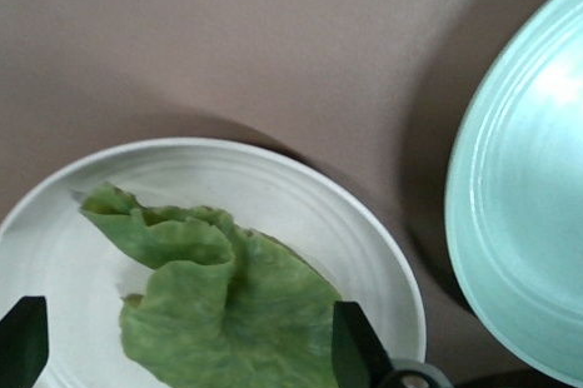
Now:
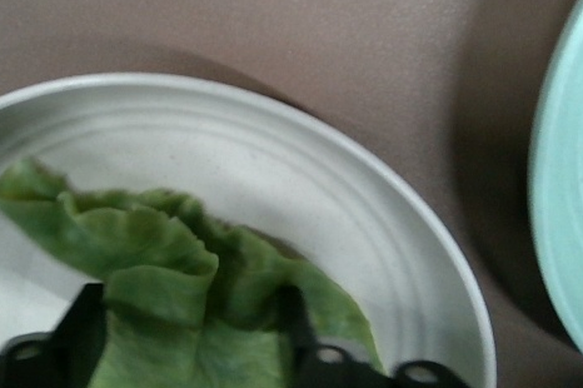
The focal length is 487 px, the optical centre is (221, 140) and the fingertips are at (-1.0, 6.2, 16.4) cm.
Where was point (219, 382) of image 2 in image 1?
[237, 345]
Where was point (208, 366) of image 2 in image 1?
[231, 332]
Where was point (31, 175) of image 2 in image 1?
[111, 197]
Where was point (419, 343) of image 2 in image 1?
[378, 316]
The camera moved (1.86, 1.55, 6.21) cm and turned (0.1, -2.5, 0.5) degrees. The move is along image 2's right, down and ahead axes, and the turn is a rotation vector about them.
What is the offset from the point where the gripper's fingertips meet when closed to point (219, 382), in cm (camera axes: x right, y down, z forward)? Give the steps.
Match in image 1: (237, 345)
Lens distortion: small
Corrected for the turn = (237, 345) rotated by (-0.1, 2.5, -0.5) degrees = (260, 346)
Shift in x = 260 - 219 = 41 px
Pixels from centre = 260 - 221 = 39 px
Depth = (focal length * move right - pixels from centre * move ahead) / shift = (487 * 1.86 - 39 * 6.21) / 41 = (905.82 - 242.19) / 41 = 663.63 / 41 = 16.2 cm
Right of the camera = (x - centre x) * depth / focal length = (219 - 221) * 16.2 / 487 = -0.1 cm
Down from the camera = (y - centre y) * depth / focal length = (382 - 140) * 16.2 / 487 = 8.1 cm
Offset = (right, down, depth) - fingertips = (-0.1, 8.1, 16.2) - (-1.0, 6.2, 16.4) = (0.9, 1.9, -0.2) cm
Is that point where the fingertips would close? no
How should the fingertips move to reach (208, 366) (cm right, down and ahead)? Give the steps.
Match in image 1: (231, 332)
Lens distortion: small
Corrected for the turn = (231, 332) rotated by (-0.1, 2.5, -0.5) degrees = (254, 333)
Shift in x = 254 - 208 = 46 px
Pixels from centre = 254 - 221 = 33 px
Depth = (focal length * move right - pixels from centre * move ahead) / shift = (487 * 1.86 - 33 * 6.21) / 46 = (905.82 - 204.93) / 46 = 700.89 / 46 = 15.2 cm
Right of the camera = (x - centre x) * depth / focal length = (208 - 221) * 15.2 / 487 = -0.4 cm
Down from the camera = (y - centre y) * depth / focal length = (366 - 140) * 15.2 / 487 = 7.1 cm
Offset = (right, down, depth) - fingertips = (-0.4, 7.1, 15.2) - (-1.0, 6.2, 16.4) = (0.6, 0.9, -1.2) cm
Is that point where the fingertips would close? yes
